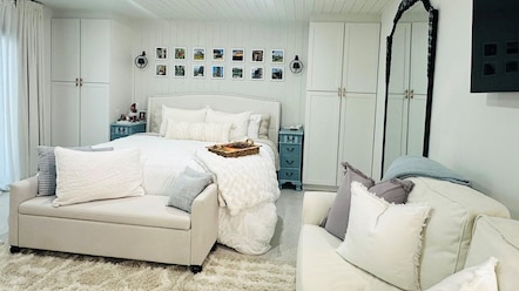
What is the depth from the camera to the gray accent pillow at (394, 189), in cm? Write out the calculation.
Opposite edges: (369, 188), (410, 192)
Actual size across the view ≈ 24.1 cm
Size in pixels = sqrt((410 - 369)^2 + (192 - 188)^2) = 41 px
Focal length ≈ 320 px
Distance from the camera = focal length * actual size / size in pixels = 320 * 24.1 / 41 = 188.1 cm
